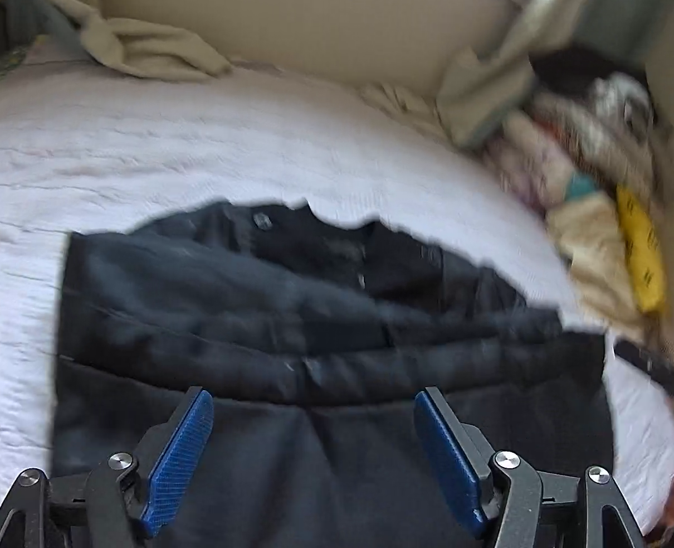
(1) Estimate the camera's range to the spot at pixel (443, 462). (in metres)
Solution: 0.08
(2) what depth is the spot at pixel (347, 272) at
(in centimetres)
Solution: 35
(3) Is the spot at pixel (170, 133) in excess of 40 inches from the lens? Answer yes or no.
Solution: no
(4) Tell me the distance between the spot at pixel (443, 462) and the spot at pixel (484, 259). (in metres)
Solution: 0.45
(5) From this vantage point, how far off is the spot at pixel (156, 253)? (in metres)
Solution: 0.23
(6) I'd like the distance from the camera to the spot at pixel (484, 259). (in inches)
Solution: 19
